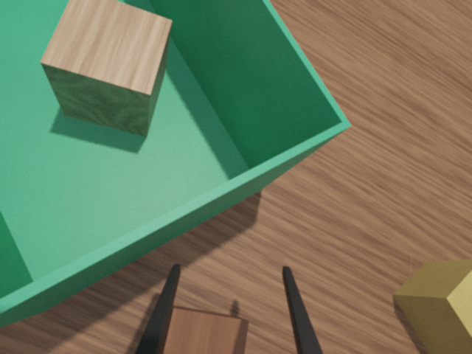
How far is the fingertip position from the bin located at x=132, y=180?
I'd put it at 6 cm.
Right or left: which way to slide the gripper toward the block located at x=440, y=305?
My answer: right.
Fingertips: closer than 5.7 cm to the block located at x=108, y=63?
No
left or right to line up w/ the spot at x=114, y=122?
Left.
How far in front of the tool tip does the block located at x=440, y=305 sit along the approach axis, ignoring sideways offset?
Roughly 2 cm.
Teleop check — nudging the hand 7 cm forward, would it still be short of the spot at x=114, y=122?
No
